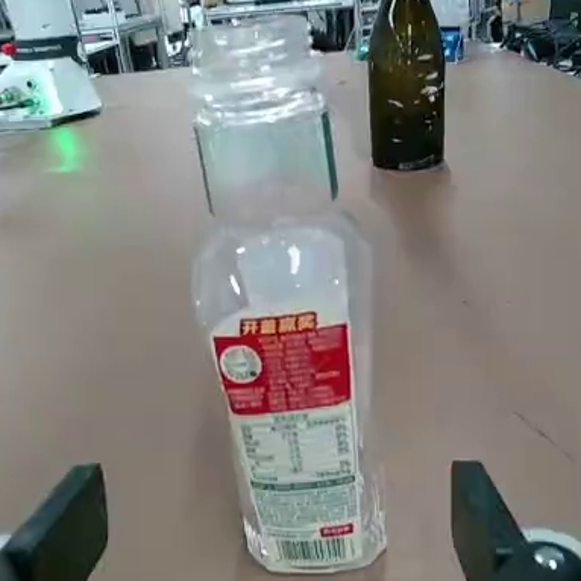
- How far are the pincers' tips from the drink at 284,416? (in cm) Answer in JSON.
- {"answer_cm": 3.1}
